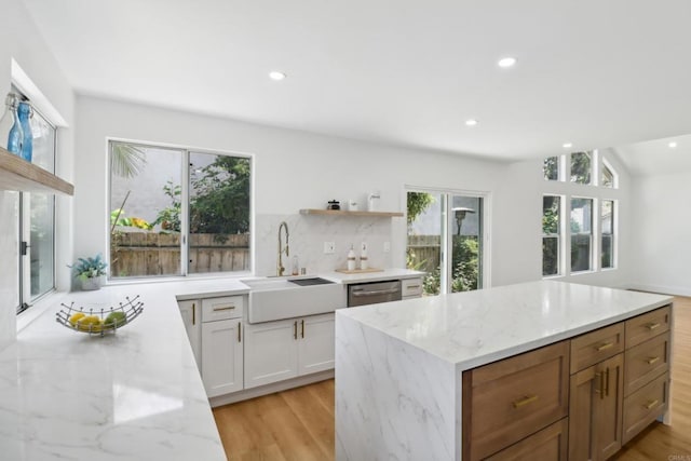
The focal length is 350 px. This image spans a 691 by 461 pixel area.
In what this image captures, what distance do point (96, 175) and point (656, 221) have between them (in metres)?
9.63

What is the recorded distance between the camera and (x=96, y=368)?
1185mm

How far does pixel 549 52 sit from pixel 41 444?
2.72 m

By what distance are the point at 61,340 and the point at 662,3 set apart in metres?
3.06

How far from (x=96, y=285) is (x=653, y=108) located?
475 centimetres

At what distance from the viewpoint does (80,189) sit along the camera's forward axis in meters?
2.73

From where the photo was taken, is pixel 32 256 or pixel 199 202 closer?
pixel 32 256

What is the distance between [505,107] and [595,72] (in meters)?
0.72

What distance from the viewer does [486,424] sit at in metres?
1.28

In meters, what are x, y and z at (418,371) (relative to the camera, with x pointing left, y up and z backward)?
(-0.28, -0.54, -1.33)

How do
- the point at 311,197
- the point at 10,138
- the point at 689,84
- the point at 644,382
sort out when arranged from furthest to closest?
the point at 311,197, the point at 689,84, the point at 644,382, the point at 10,138

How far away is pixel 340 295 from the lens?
3127 millimetres

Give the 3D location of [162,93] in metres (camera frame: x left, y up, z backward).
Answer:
(1.40, 1.05, -2.68)

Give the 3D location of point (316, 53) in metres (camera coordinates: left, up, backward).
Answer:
(0.17, 1.06, -2.09)

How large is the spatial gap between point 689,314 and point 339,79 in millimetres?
6530

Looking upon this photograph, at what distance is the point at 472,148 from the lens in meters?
4.43

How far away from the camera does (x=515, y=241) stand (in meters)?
5.41

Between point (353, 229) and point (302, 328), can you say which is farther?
point (353, 229)

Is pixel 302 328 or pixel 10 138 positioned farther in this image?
pixel 302 328

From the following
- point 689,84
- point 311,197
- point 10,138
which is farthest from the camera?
point 311,197

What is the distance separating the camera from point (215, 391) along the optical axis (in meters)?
2.65

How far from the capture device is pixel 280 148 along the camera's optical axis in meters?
3.56

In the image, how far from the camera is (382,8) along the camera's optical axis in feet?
5.41
